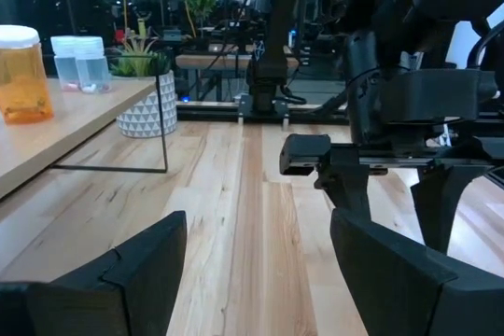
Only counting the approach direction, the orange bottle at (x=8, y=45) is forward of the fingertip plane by 15.2 centimetres.
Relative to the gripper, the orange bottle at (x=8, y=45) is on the left.
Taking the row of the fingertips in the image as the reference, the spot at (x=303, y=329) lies below it.
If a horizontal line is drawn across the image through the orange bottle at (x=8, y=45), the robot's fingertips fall below it.
